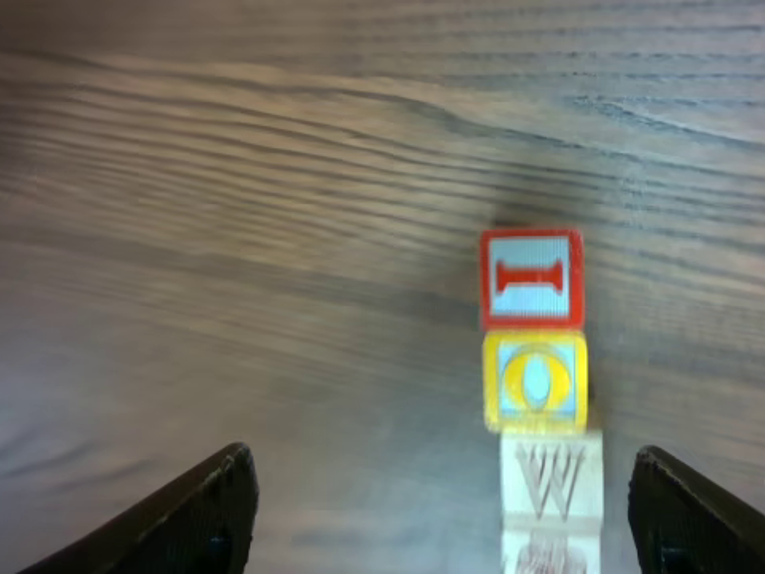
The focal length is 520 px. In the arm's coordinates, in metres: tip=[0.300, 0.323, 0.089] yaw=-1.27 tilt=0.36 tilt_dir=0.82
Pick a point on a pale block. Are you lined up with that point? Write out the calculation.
Pale block: at (552, 463)
Going straight down, the gripper lands at: (480, 375)
Error right in the picture ≈ 0.022 m
Error up in the picture ≈ -0.026 m
Picture right, in the arm's axes = (cos(yaw), sin(yaw)) = (cos(-1.27), sin(-1.27)) = (0.296, -0.955)
Picture up, in the arm's axes = (-sin(yaw), cos(yaw)) = (0.955, 0.296)
Move = error right × picture right + error up × picture up = 0.022 × (0.296, -0.955) + (-0.026) × (0.955, 0.296) = (-0.018, -0.029) m
Goal = tip + move = (0.300, 0.323) + (-0.018, -0.029) = (0.282, 0.294) m
Length of the move = √((-0.018)² + (-0.029)²) = 0.034 m
Lined up (within 0.02 m)? 0.034 ≥ 0.02, so no
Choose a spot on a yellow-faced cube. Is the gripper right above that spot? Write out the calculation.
Yellow-faced cube: at (534, 359)
Going straight down, the gripper lands at: (480, 375)
Error right in the picture ≈ 0.017 m
Error up in the picture ≈ 0.006 m
Picture right, in the arm's axes = (cos(yaw), sin(yaw)) = (cos(-1.27), sin(-1.27)) = (0.296, -0.955)
Picture up, in the arm's axes = (-sin(yaw), cos(yaw)) = (0.955, 0.296)
Move = error right × picture right + error up × picture up = 0.017 × (0.296, -0.955) + 0.006 × (0.955, 0.296) = (0.011, -0.014) m
Goal = tip + move = (0.300, 0.323) + (0.011, -0.014) = (0.311, 0.309) m
Length of the move = √(0.011² + (-0.014)²) = 0.018 m
Lined up (within 0.02 m)? 0.018 < 0.02, so yes
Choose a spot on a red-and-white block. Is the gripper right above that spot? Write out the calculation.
Red-and-white block: at (531, 257)
Going straight down, the gripper lands at: (480, 375)
Error right in the picture ≈ 0.014 m
Error up in the picture ≈ 0.036 m
Picture right, in the arm's axes = (cos(yaw), sin(yaw)) = (cos(-1.27), sin(-1.27)) = (0.296, -0.955)
Picture up, in the arm's axes = (-sin(yaw), cos(yaw)) = (0.955, 0.296)
Move = error right × picture right + error up × picture up = 0.014 × (0.296, -0.955) + 0.036 × (0.955, 0.296) = (0.039, -0.003) m
Goal = tip + move = (0.300, 0.323) + (0.039, -0.003) = (0.339, 0.320) m
Length of the move = √(0.039² + (-0.003)²) = 0.039 m
Lined up (within 0.02 m)? 0.039 ≥ 0.02, so no
